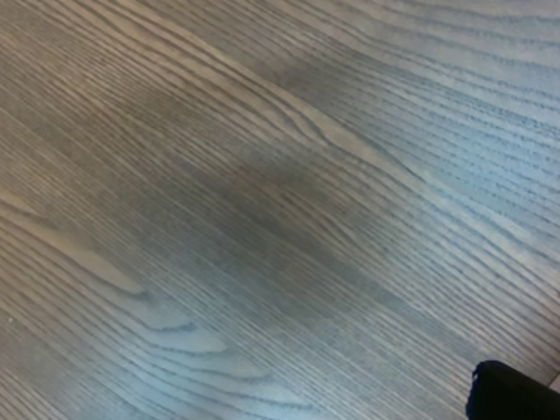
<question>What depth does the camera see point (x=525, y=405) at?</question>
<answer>8.2 centimeters.</answer>
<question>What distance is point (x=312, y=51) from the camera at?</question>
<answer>29.8 centimeters.</answer>
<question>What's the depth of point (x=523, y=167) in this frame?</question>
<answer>28.9 centimeters.</answer>
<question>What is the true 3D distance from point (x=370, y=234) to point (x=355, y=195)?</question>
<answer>2.6 centimeters.</answer>
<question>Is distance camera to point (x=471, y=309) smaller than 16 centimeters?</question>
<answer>No.</answer>
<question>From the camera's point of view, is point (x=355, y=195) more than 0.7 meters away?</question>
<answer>No.</answer>
